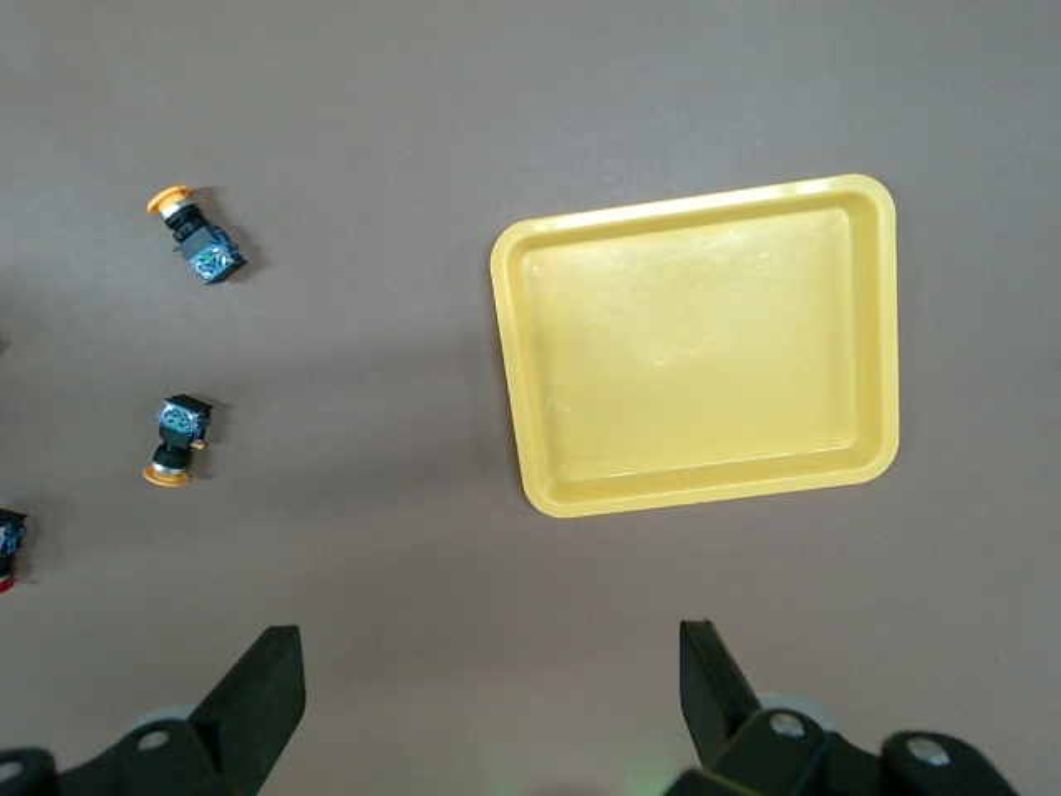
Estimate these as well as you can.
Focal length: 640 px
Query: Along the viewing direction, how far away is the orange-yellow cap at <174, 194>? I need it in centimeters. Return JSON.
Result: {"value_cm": 53}
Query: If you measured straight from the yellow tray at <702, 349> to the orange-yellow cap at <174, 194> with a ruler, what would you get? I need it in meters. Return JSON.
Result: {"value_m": 0.47}
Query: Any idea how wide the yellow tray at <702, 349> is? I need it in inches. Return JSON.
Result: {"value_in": 13}
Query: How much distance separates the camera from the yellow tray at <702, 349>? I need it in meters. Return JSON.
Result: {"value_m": 0.57}
